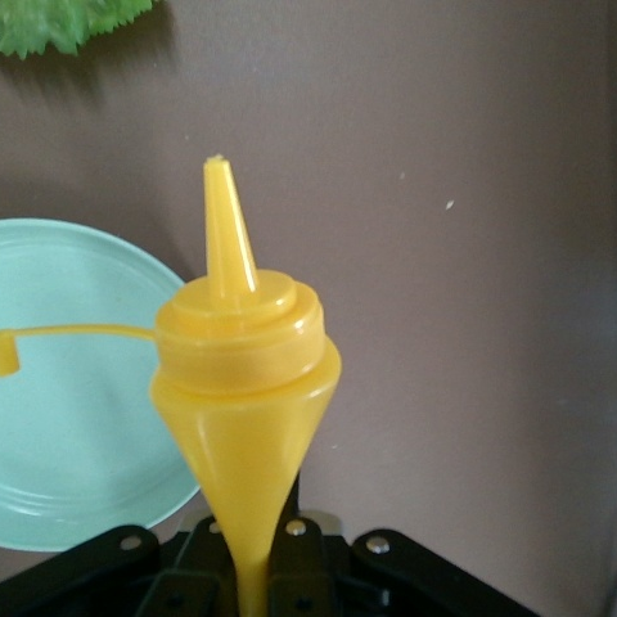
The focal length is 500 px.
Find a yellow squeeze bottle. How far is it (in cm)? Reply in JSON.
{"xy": [246, 378], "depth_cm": 11.9}
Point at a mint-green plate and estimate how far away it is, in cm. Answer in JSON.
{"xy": [52, 455], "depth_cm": 30.0}
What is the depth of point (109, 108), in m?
0.258
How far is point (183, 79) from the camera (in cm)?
26.1
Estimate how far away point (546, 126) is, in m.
0.301
